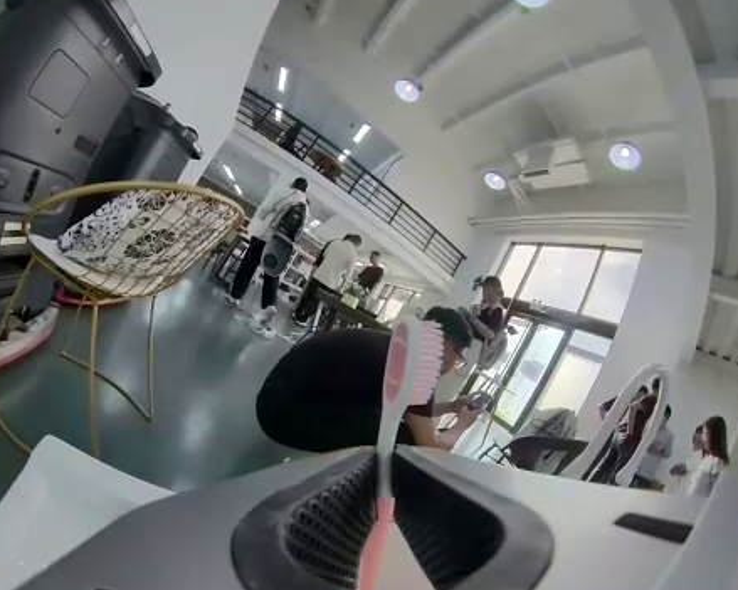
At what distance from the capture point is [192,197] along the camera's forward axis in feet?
1.329

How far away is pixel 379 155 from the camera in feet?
22.270

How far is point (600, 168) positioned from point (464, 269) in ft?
13.668

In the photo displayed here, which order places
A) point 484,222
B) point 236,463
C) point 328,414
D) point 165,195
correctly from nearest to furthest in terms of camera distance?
point 165,195 → point 328,414 → point 236,463 → point 484,222

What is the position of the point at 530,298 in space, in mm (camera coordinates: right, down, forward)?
(3672, 1, 5207)

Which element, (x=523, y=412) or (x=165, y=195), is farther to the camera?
(x=523, y=412)

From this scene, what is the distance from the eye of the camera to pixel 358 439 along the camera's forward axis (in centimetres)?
65.0

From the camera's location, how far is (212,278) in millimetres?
3260

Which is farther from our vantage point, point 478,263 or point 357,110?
point 478,263

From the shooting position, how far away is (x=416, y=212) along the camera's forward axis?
20.808ft

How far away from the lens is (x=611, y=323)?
3.472 metres

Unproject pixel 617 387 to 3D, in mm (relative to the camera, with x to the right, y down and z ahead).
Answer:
(3808, 1301, 2730)

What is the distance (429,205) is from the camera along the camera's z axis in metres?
6.613

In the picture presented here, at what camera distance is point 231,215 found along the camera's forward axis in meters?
0.541

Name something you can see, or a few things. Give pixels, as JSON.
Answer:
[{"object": "pink toothbrush", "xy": [397, 380]}]

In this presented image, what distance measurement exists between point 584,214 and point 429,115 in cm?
436.7

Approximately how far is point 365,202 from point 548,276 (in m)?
4.622

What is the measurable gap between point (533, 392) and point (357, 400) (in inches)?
197.49
